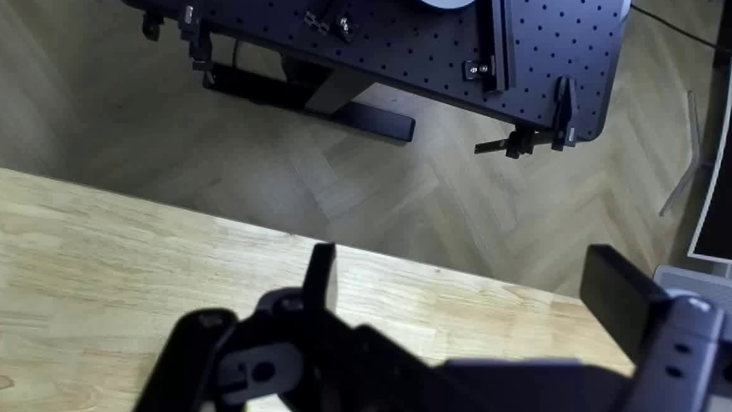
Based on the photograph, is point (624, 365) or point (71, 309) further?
point (624, 365)

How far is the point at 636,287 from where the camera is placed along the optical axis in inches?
4.98

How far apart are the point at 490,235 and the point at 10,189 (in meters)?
1.298

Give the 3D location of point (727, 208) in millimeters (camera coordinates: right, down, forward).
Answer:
(1375, 11, 1720)

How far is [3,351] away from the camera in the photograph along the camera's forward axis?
0.556 m

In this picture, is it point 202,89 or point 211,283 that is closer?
point 211,283

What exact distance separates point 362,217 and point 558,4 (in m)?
0.842

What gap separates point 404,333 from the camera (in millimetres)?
693

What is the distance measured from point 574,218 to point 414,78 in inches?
46.83

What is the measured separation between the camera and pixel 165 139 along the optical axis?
1265mm

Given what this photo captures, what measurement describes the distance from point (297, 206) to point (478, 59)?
2.630ft

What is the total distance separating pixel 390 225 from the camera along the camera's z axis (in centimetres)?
144.3

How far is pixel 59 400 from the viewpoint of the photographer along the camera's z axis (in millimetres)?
575

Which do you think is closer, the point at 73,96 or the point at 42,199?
the point at 42,199

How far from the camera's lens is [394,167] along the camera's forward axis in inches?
56.64

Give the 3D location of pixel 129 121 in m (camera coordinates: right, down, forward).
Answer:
(-0.629, -0.225, 1.240)

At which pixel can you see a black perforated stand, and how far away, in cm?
(411,46), 66.6 cm

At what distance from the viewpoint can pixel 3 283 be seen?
21.73 inches
